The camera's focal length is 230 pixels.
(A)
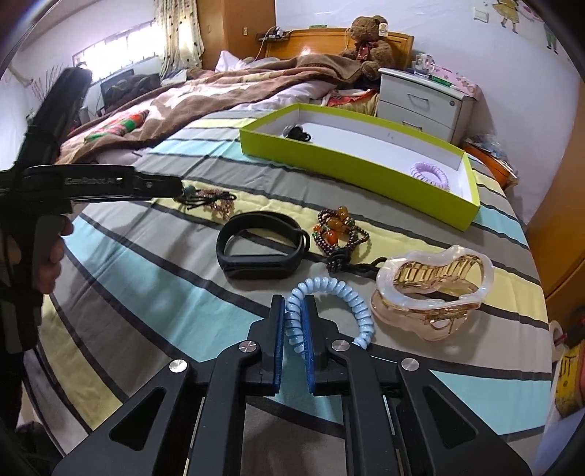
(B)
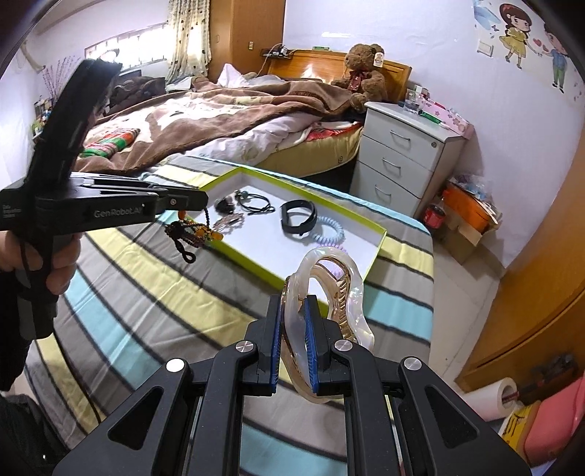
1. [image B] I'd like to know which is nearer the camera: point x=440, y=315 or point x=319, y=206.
point x=319, y=206
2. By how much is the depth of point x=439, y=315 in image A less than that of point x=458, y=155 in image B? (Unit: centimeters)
77.9
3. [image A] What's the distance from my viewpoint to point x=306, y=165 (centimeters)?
23.1
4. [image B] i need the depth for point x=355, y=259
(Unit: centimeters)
29.9
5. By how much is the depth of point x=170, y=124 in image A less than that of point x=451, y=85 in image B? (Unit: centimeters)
22.2
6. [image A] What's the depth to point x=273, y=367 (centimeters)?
6.9
